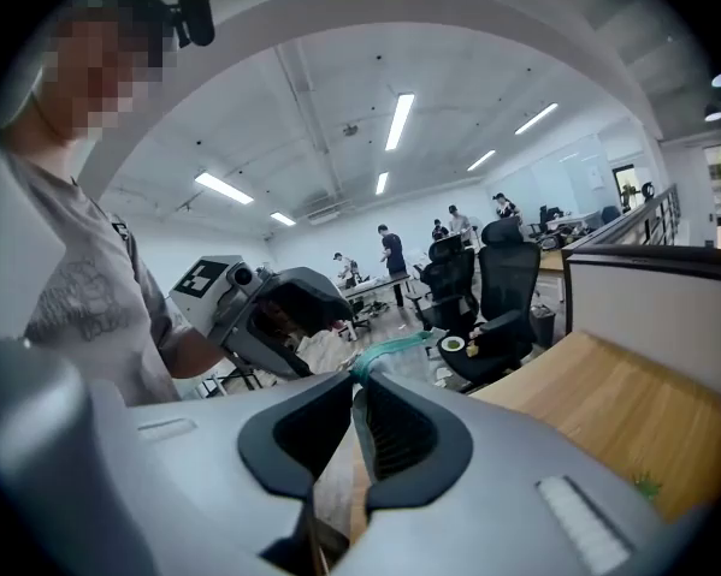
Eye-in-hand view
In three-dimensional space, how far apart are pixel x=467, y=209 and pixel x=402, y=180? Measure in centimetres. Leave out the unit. 237
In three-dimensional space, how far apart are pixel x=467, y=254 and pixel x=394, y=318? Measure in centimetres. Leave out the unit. 221
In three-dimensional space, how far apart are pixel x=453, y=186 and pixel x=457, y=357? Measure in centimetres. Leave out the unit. 613
